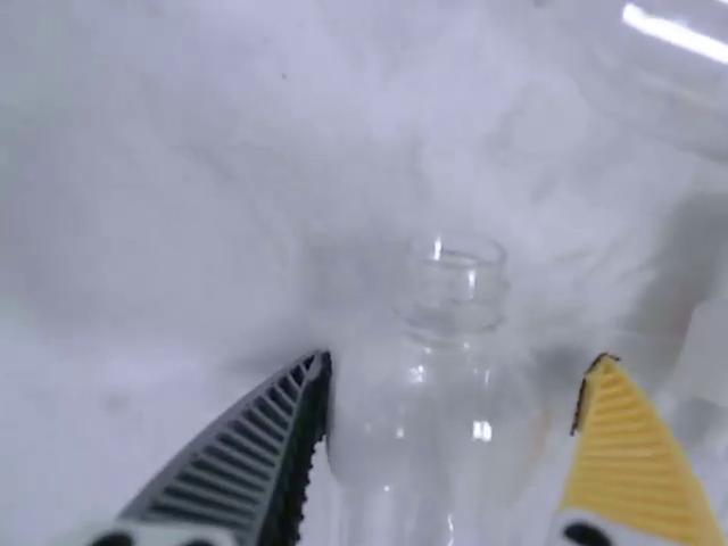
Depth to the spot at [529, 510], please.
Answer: About 13.7cm
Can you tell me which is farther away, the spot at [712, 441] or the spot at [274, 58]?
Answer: The spot at [712, 441]
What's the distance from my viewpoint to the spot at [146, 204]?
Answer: About 10.5cm
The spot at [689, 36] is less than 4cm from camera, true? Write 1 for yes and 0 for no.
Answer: 0
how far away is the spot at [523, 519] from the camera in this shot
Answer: About 13.8cm
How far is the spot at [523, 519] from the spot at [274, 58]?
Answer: About 12.8cm
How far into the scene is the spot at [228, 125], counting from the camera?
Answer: About 10.0cm
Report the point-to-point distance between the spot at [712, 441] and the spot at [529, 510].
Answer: About 5.0cm
